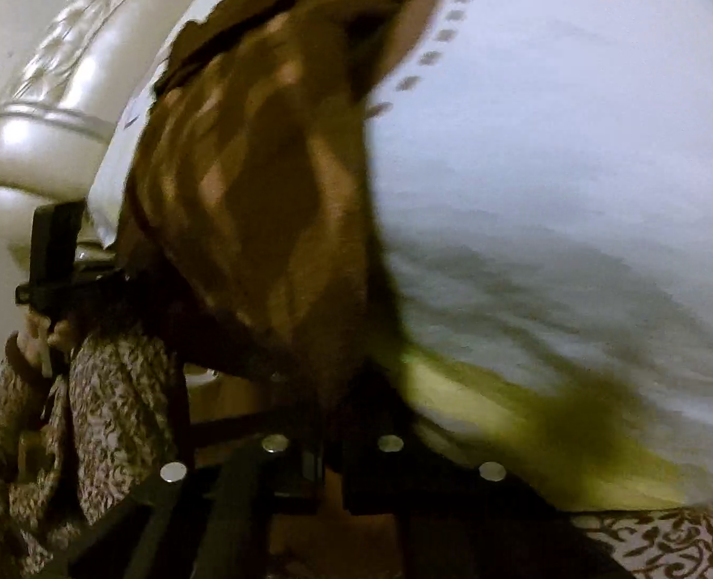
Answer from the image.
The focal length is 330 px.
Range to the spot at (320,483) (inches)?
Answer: Roughly 2.9 inches from the viewpoint.
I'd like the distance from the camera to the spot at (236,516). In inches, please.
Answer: I'd estimate 2.2 inches.
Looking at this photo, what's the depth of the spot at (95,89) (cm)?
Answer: It's roughly 64.0 centimeters from the lens.
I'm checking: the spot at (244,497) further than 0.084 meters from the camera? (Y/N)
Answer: N
